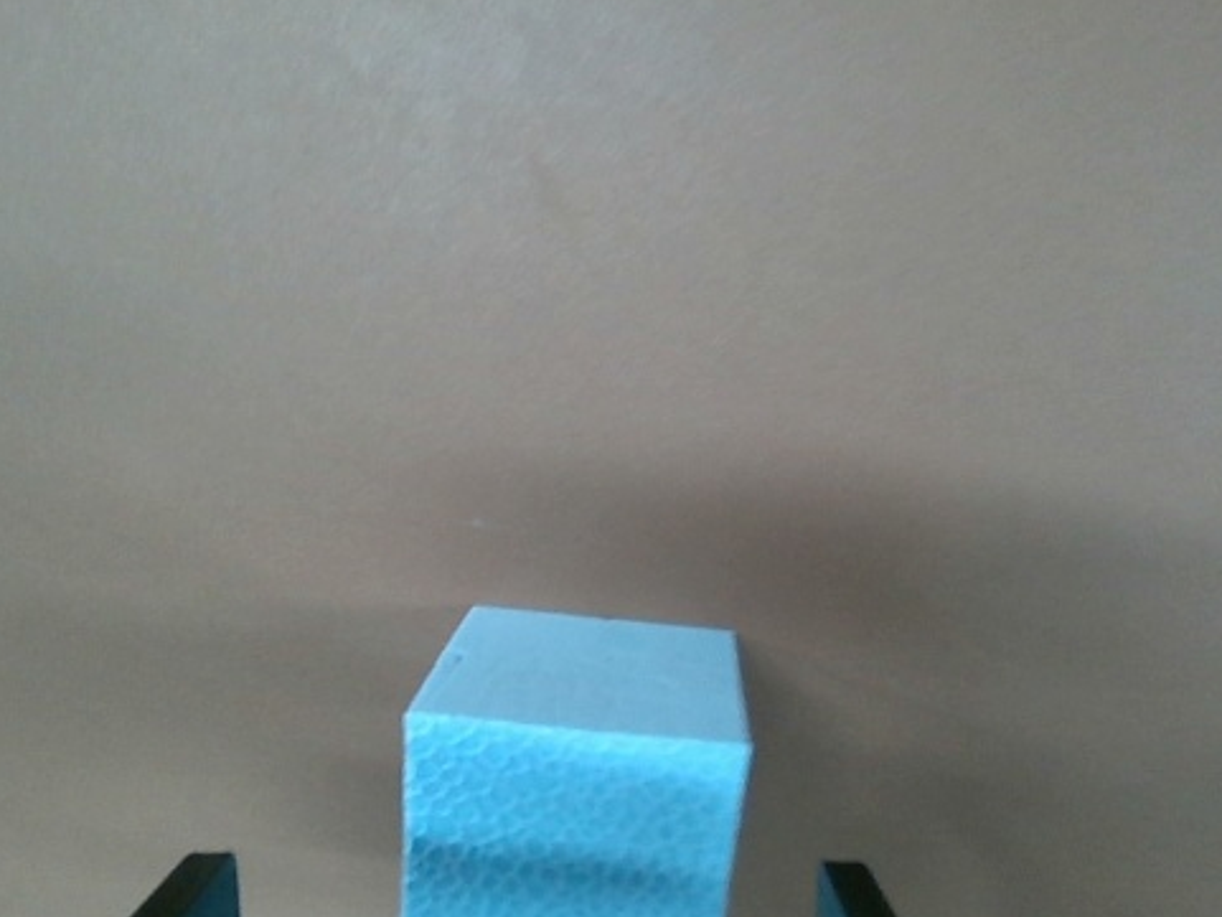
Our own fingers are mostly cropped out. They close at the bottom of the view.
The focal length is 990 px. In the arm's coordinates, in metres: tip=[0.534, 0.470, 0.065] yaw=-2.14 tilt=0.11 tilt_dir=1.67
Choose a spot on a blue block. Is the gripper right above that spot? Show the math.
Blue block: pixel (575, 826)
Going straight down, the gripper lands at: (536, 879)
Gap right in the picture ≈ 0.007 m
Gap up in the picture ≈ 0.010 m
Picture right, in the arm's axes = (cos(yaw), sin(yaw)) = (cos(-2.14), sin(-2.14)) = (-0.539, -0.842)
Picture up, in the arm's axes = (-sin(yaw), cos(yaw)) = (0.842, -0.539)
Move = gap right · picture right + gap up · picture up = 0.007 · (-0.539, -0.842) + 0.010 · (0.842, -0.539) = (0.005, -0.011) m
Target = tip + move = (0.534, 0.470) + (0.005, -0.011) = (0.539, 0.459) m
Length of the move = √(0.005² + (-0.011)²) = 0.012 m
Lined up (within 0.02 m)? 0.012 < 0.02, so yes
